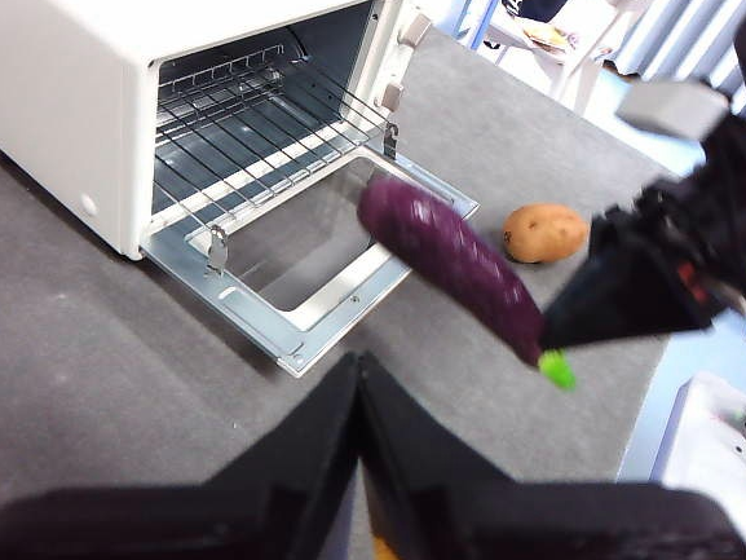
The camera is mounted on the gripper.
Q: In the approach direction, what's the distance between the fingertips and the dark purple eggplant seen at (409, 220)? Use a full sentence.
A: The approach depth from the fingertips to the dark purple eggplant seen at (409, 220) is about 200 millimetres.
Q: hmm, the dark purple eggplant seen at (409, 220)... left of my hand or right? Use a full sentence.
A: Relative to the end effector, the dark purple eggplant seen at (409, 220) falls on the right.
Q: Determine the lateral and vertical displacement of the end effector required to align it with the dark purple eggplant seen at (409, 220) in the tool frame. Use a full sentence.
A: The sideways and vertical offset from the gripper's axis to the dark purple eggplant seen at (409, 220) is 27 millimetres right and 24 millimetres down.
